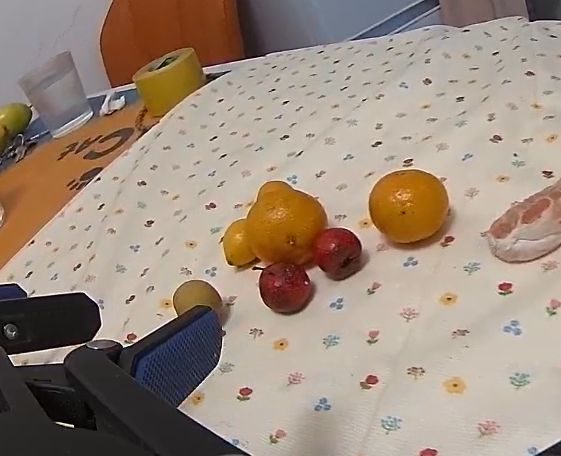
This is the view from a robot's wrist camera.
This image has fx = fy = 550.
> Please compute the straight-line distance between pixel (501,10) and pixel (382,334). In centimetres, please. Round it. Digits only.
120
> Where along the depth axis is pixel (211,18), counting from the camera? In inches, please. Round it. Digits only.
43
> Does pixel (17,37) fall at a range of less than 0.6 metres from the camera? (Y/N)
N
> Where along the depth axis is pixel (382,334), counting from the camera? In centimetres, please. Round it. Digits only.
24
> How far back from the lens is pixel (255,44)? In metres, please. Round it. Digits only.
1.25
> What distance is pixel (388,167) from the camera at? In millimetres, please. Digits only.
340
